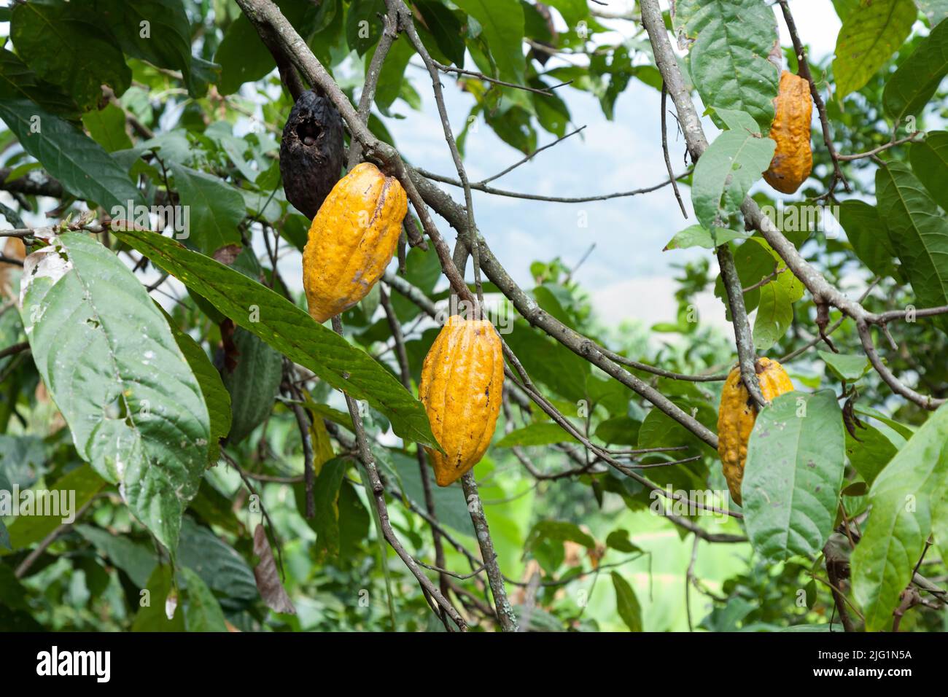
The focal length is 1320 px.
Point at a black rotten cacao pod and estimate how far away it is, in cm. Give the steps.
Pixel: (311, 152)
Edge pixels: (305, 215), (316, 94)
Span in pixels = √((316 - 305)² + (215 - 94)²) = 121 px
Actual span ≈ 13.2 cm
Depth = focal length · actual span / span in pixels = 1320 · 13.2 / 121 = 144.0 cm
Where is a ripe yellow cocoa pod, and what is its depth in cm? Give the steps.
Pixel: (461, 394)
Edge pixels: (448, 483), (469, 321)
Span in pixels = √((469 - 448)² + (483 - 321)²) = 163 px
Actual span ≈ 16.4 cm
Depth = focal length · actual span / span in pixels = 1320 · 16.4 / 163 = 132.8 cm
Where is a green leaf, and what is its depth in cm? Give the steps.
Pixel: (122, 378)
Edge pixels: (54, 241), (176, 542)
Span in pixels = √((176 - 54)² + (542 - 241)²) = 325 px
Actual span ≈ 27.4 cm
Depth = focal length · actual span / span in pixels = 1320 · 27.4 / 325 = 111.3 cm
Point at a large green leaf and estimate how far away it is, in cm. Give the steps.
Pixel: (289, 333)
Edge pixels: (116, 233), (432, 435)
Span in pixels = √((432 - 116)² + (435 - 233)²) = 375 px
Actual span ≈ 34.9 cm
Depth = focal length · actual span / span in pixels = 1320 · 34.9 / 375 = 122.8 cm
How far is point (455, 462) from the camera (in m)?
1.317
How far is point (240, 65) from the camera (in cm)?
194.6
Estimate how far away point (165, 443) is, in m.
1.109
